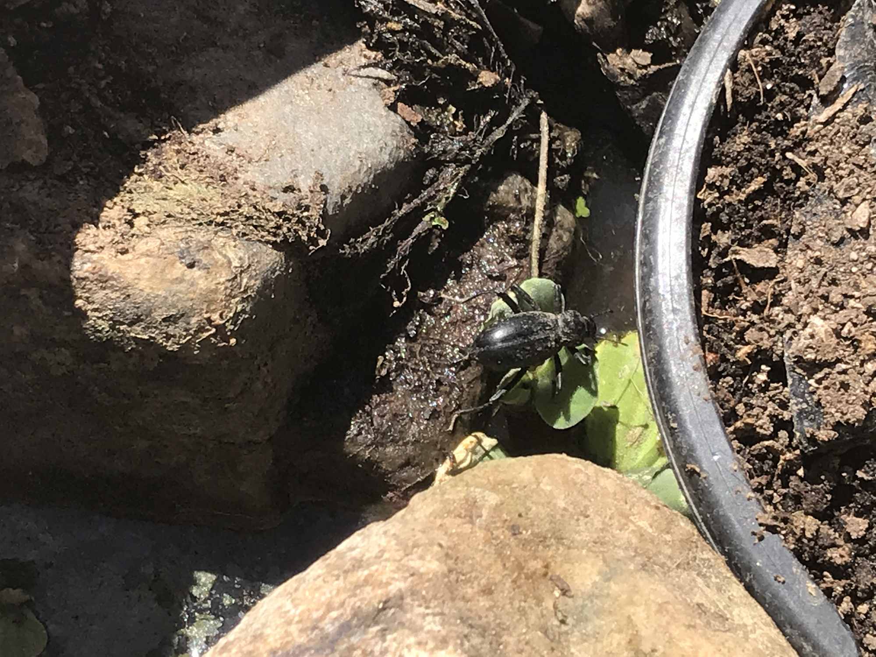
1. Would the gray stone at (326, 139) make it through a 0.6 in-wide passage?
No.
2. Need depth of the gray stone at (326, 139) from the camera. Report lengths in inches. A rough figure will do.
9
